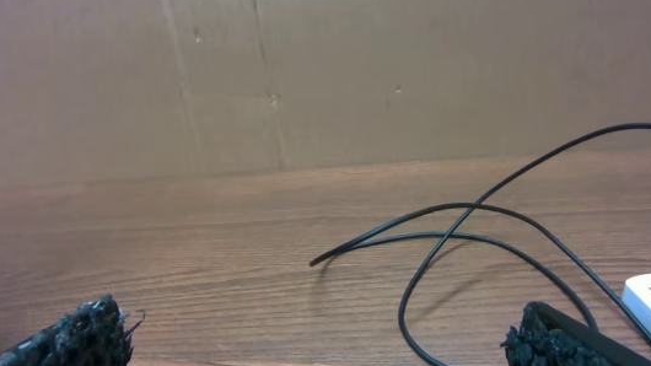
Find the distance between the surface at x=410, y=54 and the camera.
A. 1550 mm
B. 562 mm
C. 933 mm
B
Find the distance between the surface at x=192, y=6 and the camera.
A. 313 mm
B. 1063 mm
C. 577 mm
C
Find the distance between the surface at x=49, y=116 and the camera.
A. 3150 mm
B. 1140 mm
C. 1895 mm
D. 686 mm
D
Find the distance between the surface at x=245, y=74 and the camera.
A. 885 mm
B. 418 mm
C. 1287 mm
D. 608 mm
D
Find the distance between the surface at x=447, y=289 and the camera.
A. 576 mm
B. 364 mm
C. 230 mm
B
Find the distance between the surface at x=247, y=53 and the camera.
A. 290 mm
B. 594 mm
B
